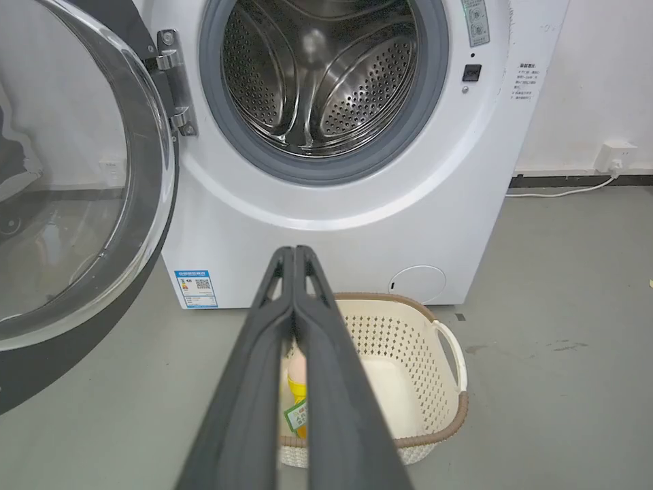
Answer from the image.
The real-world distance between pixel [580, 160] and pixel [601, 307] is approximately 0.608 meters.
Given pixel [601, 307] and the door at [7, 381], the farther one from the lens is pixel [601, 307].
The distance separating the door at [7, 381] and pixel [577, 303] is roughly 0.999 meters.
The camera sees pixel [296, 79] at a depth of 0.680 meters.
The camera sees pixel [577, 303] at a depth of 0.777 meters.
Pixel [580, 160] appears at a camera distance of 1.134 meters.
